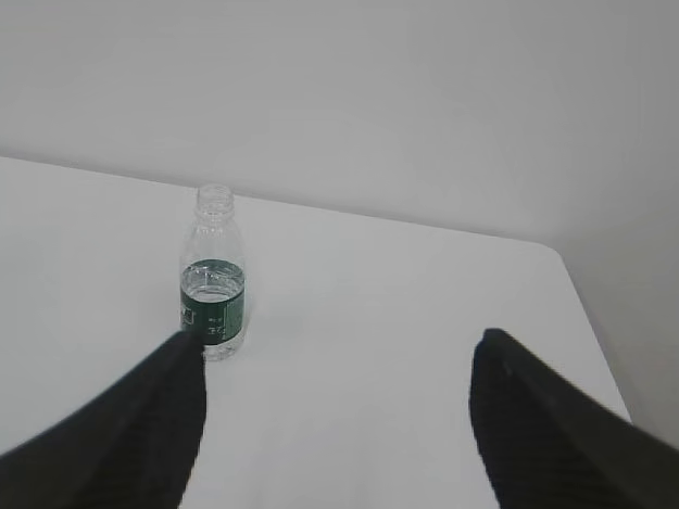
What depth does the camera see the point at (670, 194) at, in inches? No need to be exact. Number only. 28
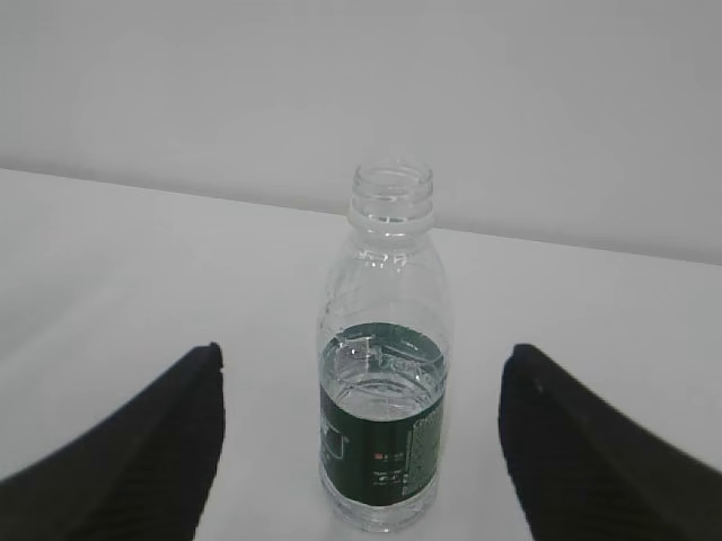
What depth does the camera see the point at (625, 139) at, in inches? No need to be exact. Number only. 18
